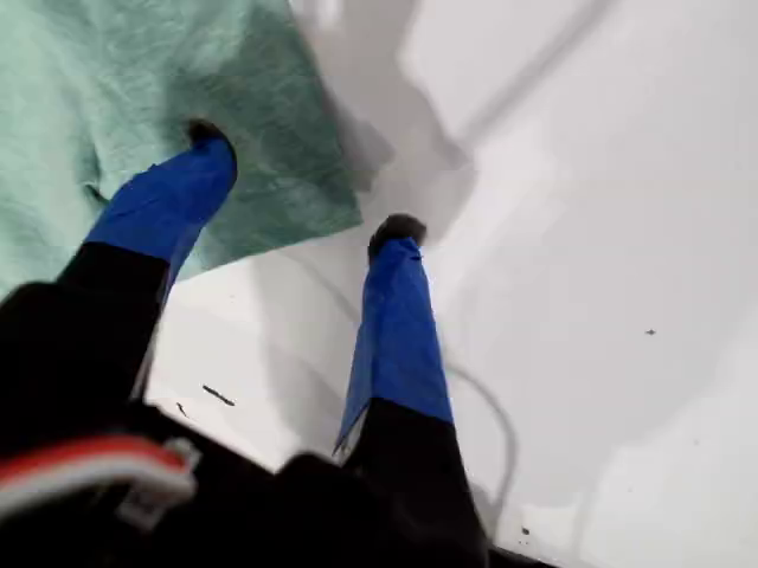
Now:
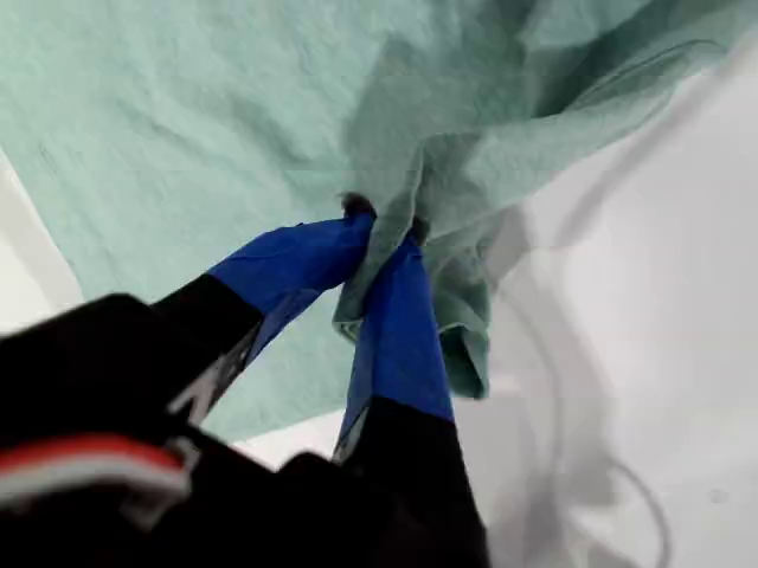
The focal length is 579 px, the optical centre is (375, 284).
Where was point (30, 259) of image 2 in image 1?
out of view
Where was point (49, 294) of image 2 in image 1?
out of view
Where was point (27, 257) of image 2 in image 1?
out of view
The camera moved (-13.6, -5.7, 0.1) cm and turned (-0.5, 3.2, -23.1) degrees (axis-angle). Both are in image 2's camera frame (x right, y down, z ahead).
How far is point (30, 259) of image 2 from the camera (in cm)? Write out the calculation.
Match in image 1: out of view, so can't triangulate
Depth ~ 37.0 cm
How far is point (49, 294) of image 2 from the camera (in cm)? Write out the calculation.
Match in image 1: out of view, so can't triangulate
Depth ~ 37.6 cm
